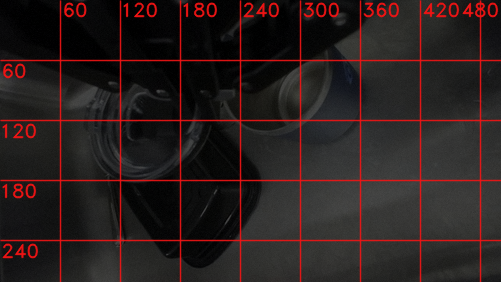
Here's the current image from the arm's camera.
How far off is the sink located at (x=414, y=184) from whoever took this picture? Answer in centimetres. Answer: 23.9 centimeters
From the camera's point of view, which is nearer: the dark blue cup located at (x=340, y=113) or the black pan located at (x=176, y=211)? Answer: the dark blue cup
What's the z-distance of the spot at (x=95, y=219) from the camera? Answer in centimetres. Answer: 43.1 centimeters
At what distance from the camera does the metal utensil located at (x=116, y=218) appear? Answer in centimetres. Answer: 42.6 centimeters
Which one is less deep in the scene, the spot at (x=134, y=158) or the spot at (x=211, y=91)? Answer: the spot at (x=211, y=91)
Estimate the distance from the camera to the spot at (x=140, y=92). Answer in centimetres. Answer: 19.7 centimeters
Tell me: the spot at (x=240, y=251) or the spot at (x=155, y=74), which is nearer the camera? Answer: the spot at (x=155, y=74)
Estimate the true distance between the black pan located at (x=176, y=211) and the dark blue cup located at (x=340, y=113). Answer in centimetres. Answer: 19.9 centimeters
